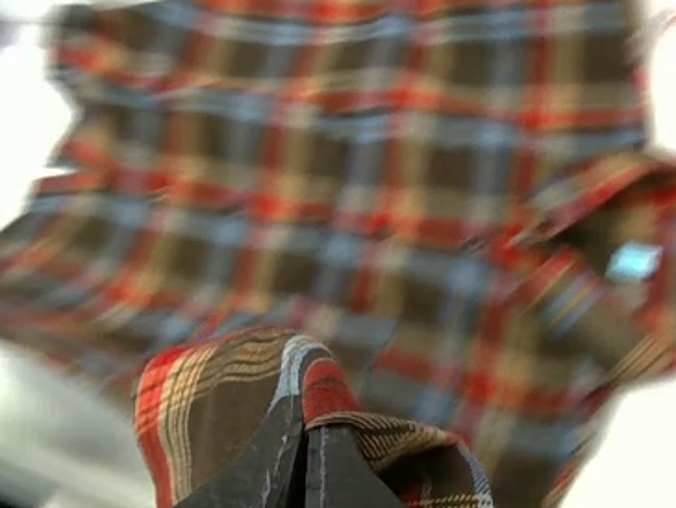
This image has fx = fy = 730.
Question: Tell me the distance from the viewpoint to pixel (x=463, y=379). I need it in inches. Just the number.
Answer: 20.7

Question: Please tell me the depth of pixel (x=556, y=492) as seen from the camera. I need it in inches. Just the number.
Answer: 19.1

Question: Depth estimate for pixel (x=669, y=134), please. I need it in inches. Just the number.
Answer: 22.3

Question: Let me know the depth of pixel (x=573, y=325). I need it in inches. Just the number.
Answer: 20.2

